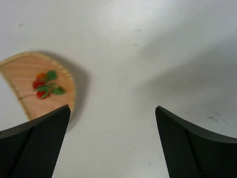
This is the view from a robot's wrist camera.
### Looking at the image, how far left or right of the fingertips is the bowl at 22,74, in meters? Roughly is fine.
0.23 m to the left

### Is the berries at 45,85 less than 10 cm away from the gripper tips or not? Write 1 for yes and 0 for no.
0

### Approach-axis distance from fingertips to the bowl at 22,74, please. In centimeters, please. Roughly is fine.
17 cm

